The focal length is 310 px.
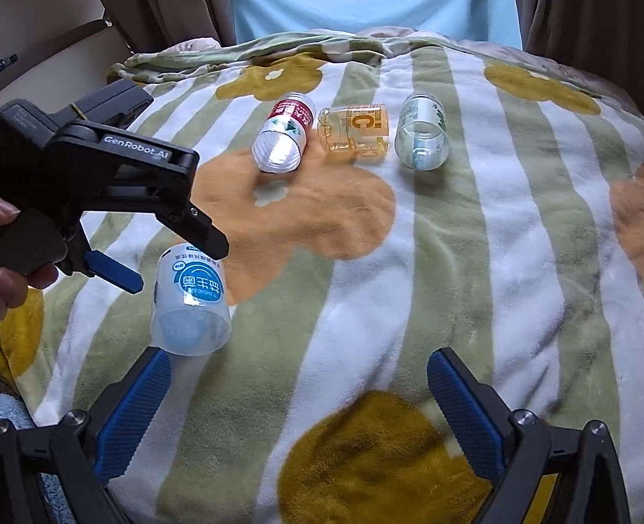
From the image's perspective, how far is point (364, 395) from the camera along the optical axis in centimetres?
18.8

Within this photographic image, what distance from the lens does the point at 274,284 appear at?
0.849 ft

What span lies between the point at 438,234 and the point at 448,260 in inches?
1.20

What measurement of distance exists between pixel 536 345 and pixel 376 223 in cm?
17.7

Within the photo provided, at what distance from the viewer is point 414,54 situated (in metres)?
0.526

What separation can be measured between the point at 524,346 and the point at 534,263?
8.6 cm

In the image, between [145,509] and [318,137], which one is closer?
[145,509]

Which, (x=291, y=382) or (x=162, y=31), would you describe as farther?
(x=162, y=31)

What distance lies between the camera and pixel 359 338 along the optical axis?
21.4 cm

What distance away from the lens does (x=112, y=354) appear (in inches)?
9.19

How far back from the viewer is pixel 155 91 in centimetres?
66.2

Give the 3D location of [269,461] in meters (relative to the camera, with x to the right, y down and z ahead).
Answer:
(-0.032, 0.130, 0.171)

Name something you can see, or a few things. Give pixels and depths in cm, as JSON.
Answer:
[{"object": "cup", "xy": [191, 305], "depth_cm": 19.7}]

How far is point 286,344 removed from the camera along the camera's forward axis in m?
0.220

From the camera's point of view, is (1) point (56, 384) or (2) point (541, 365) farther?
(1) point (56, 384)

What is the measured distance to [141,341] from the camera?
239 mm

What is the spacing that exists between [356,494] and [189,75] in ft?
3.000

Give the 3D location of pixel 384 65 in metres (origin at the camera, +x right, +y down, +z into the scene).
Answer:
(0.135, -0.400, 0.536)
